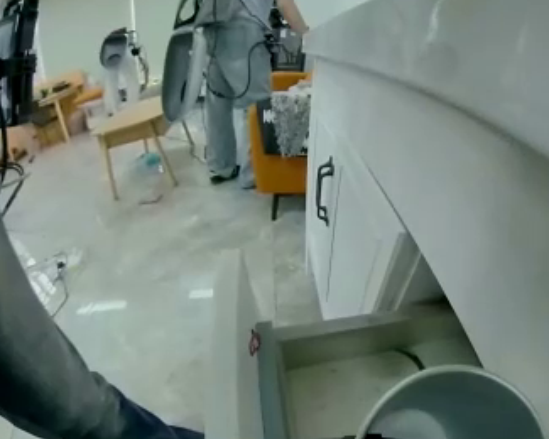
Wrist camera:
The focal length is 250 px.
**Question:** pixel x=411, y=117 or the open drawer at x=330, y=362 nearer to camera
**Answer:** Closer: pixel x=411, y=117

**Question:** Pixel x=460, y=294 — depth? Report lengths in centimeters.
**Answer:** Looks like 10.4 cm.

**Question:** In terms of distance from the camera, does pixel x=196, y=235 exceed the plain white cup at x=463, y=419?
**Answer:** Yes

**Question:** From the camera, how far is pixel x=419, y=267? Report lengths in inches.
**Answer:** Estimated at 7.2 in.

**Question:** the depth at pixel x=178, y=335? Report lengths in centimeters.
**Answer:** Its depth is about 84.2 cm.

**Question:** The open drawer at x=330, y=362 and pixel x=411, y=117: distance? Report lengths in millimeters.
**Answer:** Around 218 mm, point to point.

